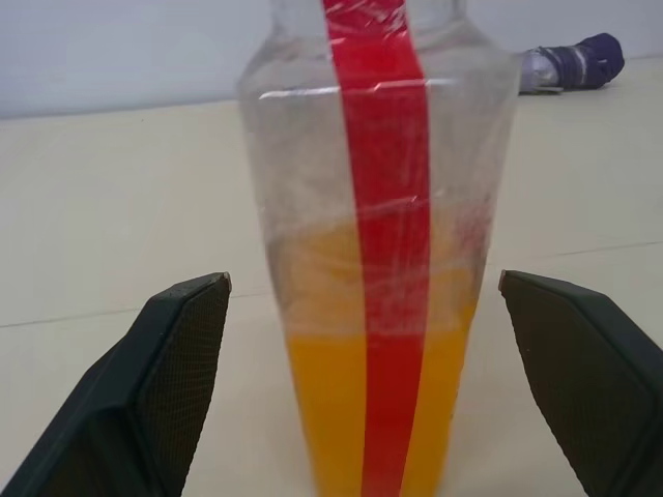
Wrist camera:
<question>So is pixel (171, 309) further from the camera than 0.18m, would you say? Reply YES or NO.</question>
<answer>NO</answer>
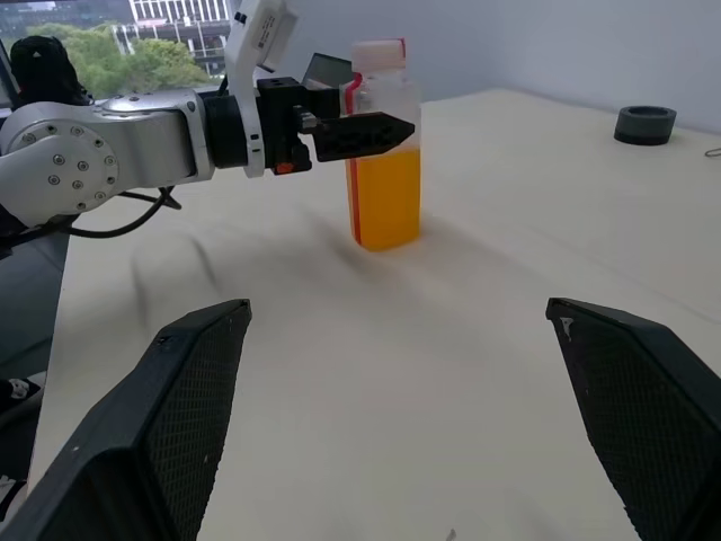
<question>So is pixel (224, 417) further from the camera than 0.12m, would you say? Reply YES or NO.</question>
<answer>NO</answer>
